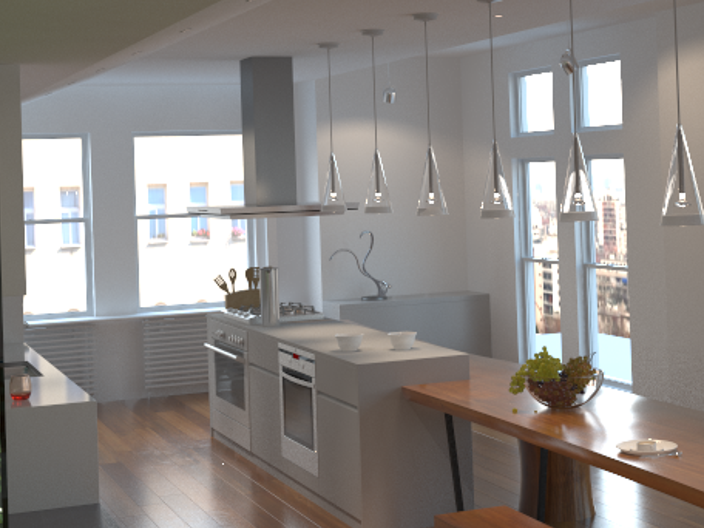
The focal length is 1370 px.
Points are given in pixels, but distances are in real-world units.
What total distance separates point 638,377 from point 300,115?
3.86m

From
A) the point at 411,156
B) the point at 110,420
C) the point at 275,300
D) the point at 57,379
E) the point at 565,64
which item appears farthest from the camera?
the point at 411,156

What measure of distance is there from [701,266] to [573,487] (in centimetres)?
200

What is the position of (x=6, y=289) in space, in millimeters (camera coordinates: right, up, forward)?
(-1454, -102, 5884)

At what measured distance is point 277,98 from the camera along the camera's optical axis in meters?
8.78

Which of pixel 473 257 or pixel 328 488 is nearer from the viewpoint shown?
pixel 328 488

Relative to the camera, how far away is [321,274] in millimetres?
11185

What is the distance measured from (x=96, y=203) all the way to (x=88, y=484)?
5.31 meters

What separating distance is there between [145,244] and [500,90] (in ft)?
10.4

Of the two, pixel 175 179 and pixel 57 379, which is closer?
pixel 57 379

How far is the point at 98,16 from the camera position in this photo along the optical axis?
4.24 metres

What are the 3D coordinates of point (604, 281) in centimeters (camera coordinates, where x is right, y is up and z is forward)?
(179, -13, 967)

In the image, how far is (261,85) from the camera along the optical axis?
8.74 metres

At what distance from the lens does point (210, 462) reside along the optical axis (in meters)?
8.64

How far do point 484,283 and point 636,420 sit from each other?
5.75 metres

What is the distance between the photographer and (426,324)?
11075mm

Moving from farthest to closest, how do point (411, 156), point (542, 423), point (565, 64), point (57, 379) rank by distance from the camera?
point (411, 156) → point (565, 64) → point (57, 379) → point (542, 423)

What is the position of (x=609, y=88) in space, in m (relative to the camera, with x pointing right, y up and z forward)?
(1.80, 1.22, 9.43)

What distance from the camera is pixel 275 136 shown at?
8.79 m

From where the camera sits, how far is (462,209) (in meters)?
11.6

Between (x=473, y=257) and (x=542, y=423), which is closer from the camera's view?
(x=542, y=423)

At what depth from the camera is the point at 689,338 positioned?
8369 mm

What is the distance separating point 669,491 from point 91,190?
7298mm
